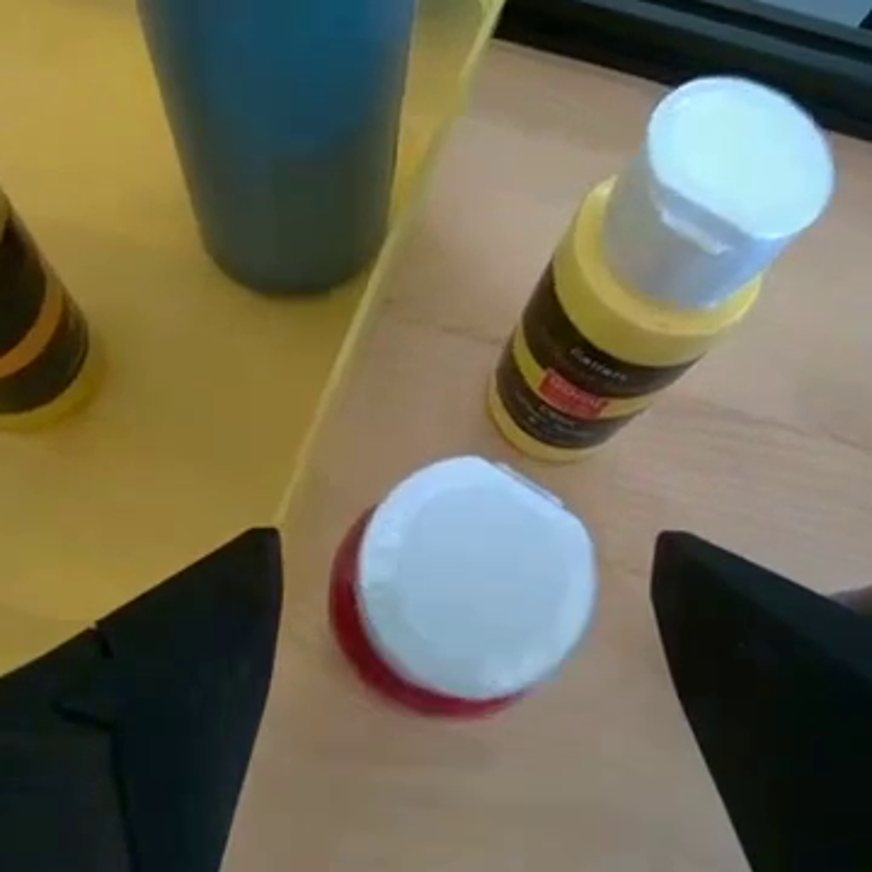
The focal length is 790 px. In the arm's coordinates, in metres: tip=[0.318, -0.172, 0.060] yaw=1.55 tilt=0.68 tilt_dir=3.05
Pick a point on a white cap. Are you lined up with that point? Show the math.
White cap: pixel (468, 582)
Where the gripper would land if lowered vertically: (479, 564)
Error right in the picture ~ -0.005 m
Error up in the picture ~ -0.005 m
Picture right, in the arm's axes = (cos(yaw), sin(yaw)) = (cos(1.55), sin(1.55)) = (0.021, 1.000)
Picture up, in the arm's axes = (-sin(yaw), cos(yaw)) = (-1.000, 0.021)
Move = error right * picture right + error up * picture up = -0.005 * (0.021, 1.000) + (-0.005) * (-1.000, 0.021) = (0.005, -0.005) m
Goal = tip + move = (0.318, -0.172) + (0.005, -0.005) = (0.323, -0.177) m
Length of the move = sqrt(0.005**2 + (-0.005)**2) = 0.007 m
Lined up (within 0.02 m)? 0.007 < 0.02, so yes
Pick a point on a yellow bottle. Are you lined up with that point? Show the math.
Yellow bottle: pixel (662, 270)
Where the gripper would land if lowered vertically: (479, 564)
Error right in the picture ~ 0.027 m
Error up in the picture ~ 0.043 m
Picture right, in the arm's axes = (cos(yaw), sin(yaw)) = (cos(1.55), sin(1.55)) = (0.021, 1.000)
Picture up, in the arm's axes = (-sin(yaw), cos(yaw)) = (-1.000, 0.021)
Move = error right * picture right + error up * picture up = 0.027 * (0.021, 1.000) + 0.043 * (-1.000, 0.021) = (-0.042, 0.028) m
Goal = tip + move = (0.318, -0.172) + (-0.042, 0.028) = (0.276, -0.144) m
Length of the move = sqrt((-0.042)**2 + 0.028**2) = 0.050 m
Lined up (within 0.02 m)? 0.050 >= 0.02, so no
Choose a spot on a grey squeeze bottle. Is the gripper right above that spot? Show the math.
Grey squeeze bottle: pixel (289, 122)
Where the gripper would land if lowered vertically: (479, 564)
Error right in the picture ~ -0.031 m
Error up in the picture ~ 0.079 m
Picture right, in the arm's axes = (cos(yaw), sin(yaw)) = (cos(1.55), sin(1.55)) = (0.021, 1.000)
Picture up, in the arm's axes = (-sin(yaw), cos(yaw)) = (-1.000, 0.021)
Move = error right * picture right + error up * picture up = -0.031 * (0.021, 1.000) + 0.079 * (-1.000, 0.021) = (-0.080, -0.029) m
Goal = tip + move = (0.318, -0.172) + (-0.080, -0.029) = (0.238, -0.201) m
Length of the move = sqrt((-0.080)**2 + (-0.029)**2) = 0.085 m
Lined up (within 0.02 m)? 0.085 >= 0.02, so no
